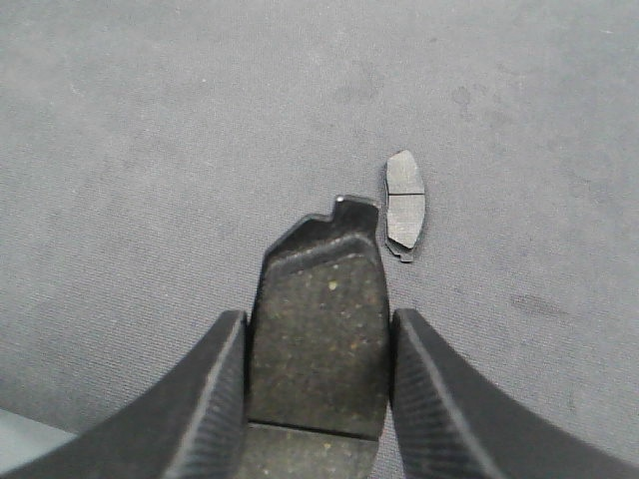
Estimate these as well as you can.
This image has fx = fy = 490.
the surface at [347, 205] depth estimate (metres) ... 0.135
distance from the surface at [247, 382] to the surface at [5, 328] (metres) ... 0.405
distance camera to the surface at [5, 328] (metres) ... 0.421
range to the surface at [78, 66] (metres) ... 0.550
the surface at [451, 342] camera distance (metres) ... 0.396
distance from the surface at [451, 342] to the surface at [325, 390] (metres) ... 0.300
estimated depth of the surface at [295, 65] (metres) ... 0.537
